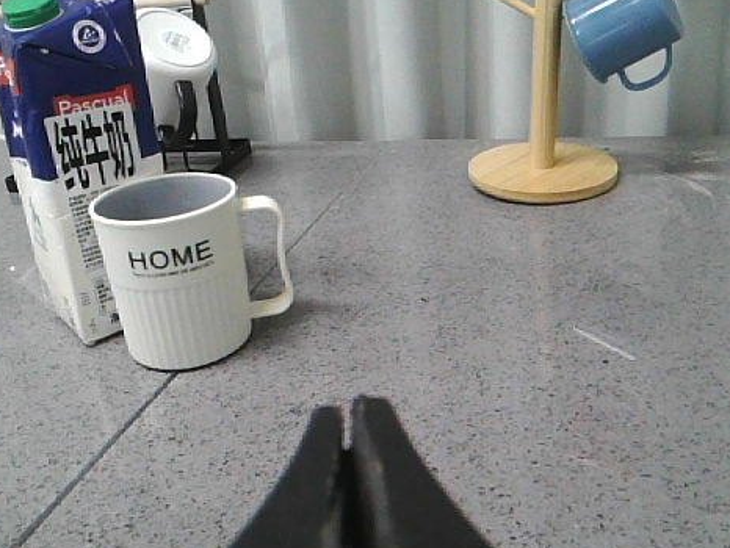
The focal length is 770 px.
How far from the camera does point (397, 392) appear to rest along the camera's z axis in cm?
41.6

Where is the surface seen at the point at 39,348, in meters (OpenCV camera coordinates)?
(-0.208, 0.048, 0.495)

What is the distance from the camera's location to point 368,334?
0.47 m

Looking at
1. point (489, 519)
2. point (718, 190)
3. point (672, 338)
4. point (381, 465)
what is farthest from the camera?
point (718, 190)

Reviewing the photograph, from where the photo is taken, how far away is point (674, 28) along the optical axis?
57.1cm

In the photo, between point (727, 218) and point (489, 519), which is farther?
point (727, 218)

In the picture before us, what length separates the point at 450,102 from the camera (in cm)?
83.2

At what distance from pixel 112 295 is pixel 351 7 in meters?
0.47

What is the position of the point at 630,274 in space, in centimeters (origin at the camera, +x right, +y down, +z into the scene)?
(17.3, 0.0, 50.9)

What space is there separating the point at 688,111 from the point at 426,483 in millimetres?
766

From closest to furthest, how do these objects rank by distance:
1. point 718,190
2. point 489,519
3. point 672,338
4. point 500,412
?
point 489,519
point 500,412
point 672,338
point 718,190

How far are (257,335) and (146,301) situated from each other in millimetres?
79

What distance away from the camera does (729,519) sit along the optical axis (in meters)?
0.32

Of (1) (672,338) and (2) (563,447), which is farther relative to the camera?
(1) (672,338)

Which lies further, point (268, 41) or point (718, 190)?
point (268, 41)

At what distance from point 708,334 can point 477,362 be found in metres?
0.13

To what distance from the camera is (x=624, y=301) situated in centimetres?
48.1

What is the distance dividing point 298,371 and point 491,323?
121 mm

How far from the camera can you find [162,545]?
0.33 metres

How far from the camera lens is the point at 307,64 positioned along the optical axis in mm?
837

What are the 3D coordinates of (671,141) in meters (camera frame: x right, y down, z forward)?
(0.291, -0.126, 0.741)

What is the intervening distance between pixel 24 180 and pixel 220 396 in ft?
0.59

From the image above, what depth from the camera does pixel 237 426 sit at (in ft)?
1.32
